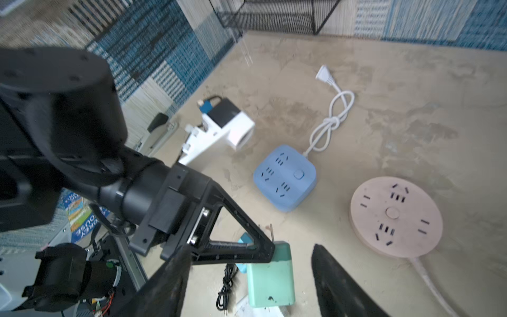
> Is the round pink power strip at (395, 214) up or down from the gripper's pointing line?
down
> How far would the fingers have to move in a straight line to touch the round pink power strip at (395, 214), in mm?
243
